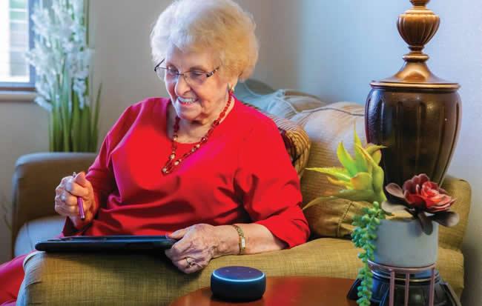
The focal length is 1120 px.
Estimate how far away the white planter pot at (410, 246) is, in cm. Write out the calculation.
Edge pixels: (375, 243), (438, 243)
Physical span ≈ 10.4 cm
Span in pixels = 438 - 375 = 63 px
Distance = focal length × physical span / span in pixels = 1120 × 10.4 / 63 = 184.9 cm
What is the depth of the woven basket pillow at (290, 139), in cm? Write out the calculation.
Edge pixels: (243, 101), (300, 177)
Physical span ≈ 20.9 cm
Span in pixels = √((300 - 243)² + (177 - 101)²) = 95 px
Distance = focal length × physical span / span in pixels = 1120 × 20.9 / 95 = 246.4 cm
